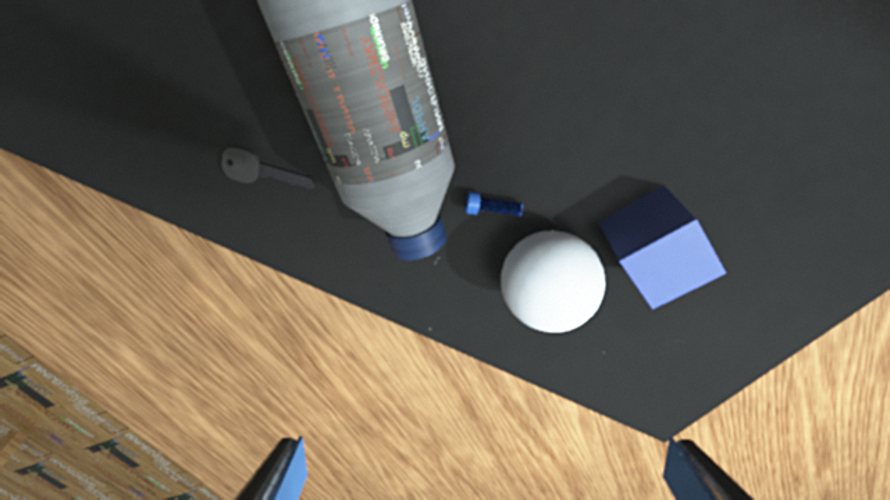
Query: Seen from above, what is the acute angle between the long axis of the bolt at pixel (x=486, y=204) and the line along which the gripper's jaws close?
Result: 8 degrees
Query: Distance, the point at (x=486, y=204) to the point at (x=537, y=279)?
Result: 5 centimetres
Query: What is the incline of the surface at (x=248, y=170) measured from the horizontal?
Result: 0 degrees
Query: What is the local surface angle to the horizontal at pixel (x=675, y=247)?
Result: 0 degrees
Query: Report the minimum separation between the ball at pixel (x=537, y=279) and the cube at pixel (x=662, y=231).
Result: 1 centimetre
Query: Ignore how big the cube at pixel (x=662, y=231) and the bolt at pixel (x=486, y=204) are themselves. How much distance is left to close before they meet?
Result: 5 centimetres
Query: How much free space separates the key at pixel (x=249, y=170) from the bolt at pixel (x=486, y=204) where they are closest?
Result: 9 centimetres
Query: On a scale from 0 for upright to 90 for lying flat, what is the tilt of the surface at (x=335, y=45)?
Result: 87 degrees
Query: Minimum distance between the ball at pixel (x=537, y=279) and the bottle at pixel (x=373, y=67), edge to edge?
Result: 4 centimetres
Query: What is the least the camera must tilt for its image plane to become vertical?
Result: 57 degrees
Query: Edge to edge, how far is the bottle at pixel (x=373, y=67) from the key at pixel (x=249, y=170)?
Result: 3 centimetres
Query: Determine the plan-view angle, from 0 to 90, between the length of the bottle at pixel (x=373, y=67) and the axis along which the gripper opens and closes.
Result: 76 degrees
